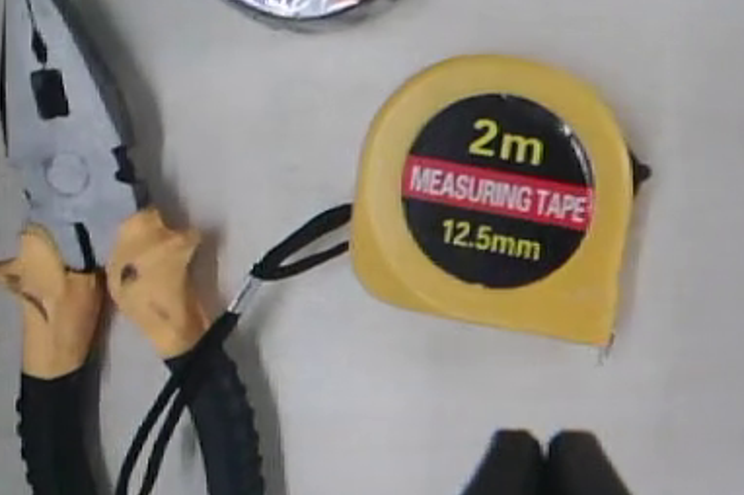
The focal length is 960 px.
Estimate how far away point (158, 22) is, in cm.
22.0
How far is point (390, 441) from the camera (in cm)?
22.9
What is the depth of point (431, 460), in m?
0.229
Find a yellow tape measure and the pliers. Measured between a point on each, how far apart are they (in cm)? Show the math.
Yellow tape measure: pixel (499, 178), depth ≈ 19.7 cm
Pliers: pixel (96, 236), depth ≈ 21.2 cm
Gap in the image plane ≈ 8.9 cm
Depth gap = 21.2 - 19.7 = 1.5 cm
Total distance = √(gap in the image plane² + depth gap²) = √(8.9² + 1.5²) = 9.0 cm
